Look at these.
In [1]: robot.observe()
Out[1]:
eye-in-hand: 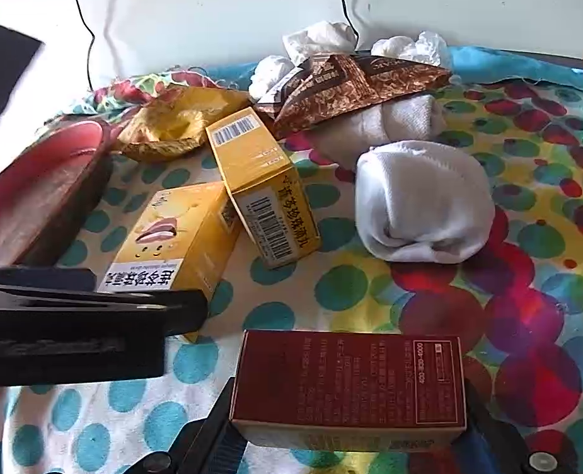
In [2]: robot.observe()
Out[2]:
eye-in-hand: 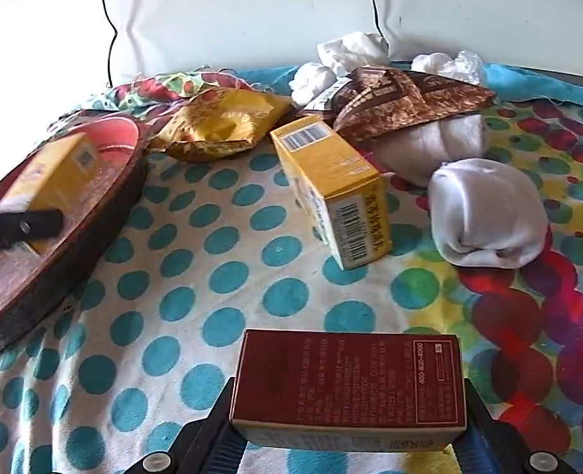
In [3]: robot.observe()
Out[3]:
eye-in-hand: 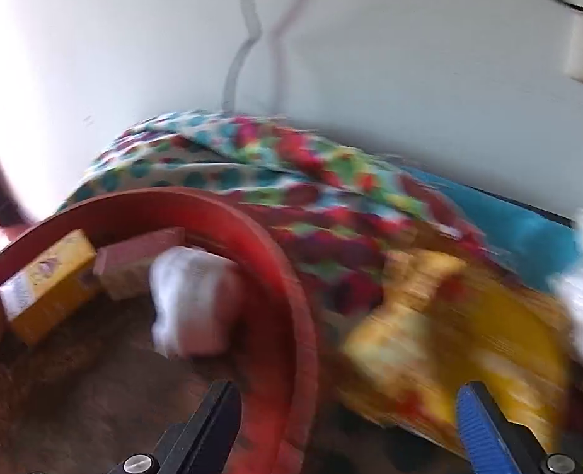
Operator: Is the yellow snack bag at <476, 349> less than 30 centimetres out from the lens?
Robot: yes
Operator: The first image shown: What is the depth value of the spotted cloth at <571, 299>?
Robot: Around 12.9 centimetres.
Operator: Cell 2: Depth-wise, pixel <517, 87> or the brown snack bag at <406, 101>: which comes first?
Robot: The brown snack bag at <406, 101> is nearer the lens.
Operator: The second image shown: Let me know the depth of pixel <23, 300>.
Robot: Around 21.4 centimetres.
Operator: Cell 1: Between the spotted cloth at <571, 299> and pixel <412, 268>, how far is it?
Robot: Estimated: 7.2 centimetres.
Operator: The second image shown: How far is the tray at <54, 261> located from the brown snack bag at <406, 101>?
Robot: Close to 25.2 centimetres.
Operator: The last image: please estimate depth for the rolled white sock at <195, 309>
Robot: Roughly 20.2 centimetres from the viewpoint.
